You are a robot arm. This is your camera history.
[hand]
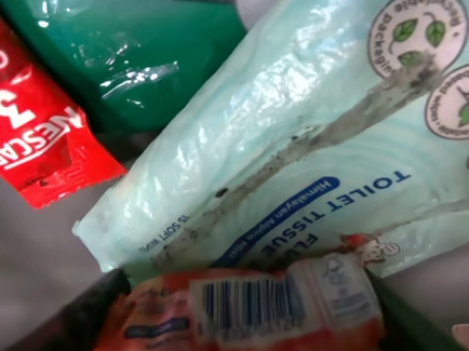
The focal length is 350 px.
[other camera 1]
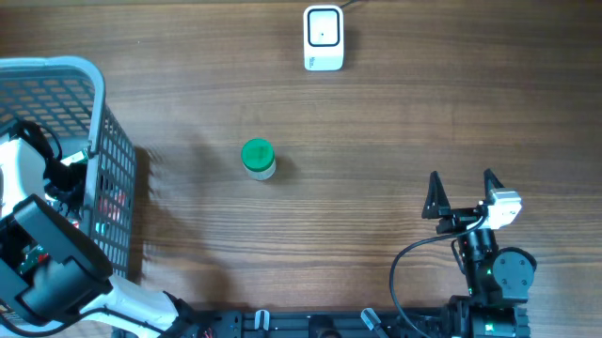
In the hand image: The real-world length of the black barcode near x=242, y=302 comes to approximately 20 mm.
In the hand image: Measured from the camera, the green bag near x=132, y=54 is 79 mm away.
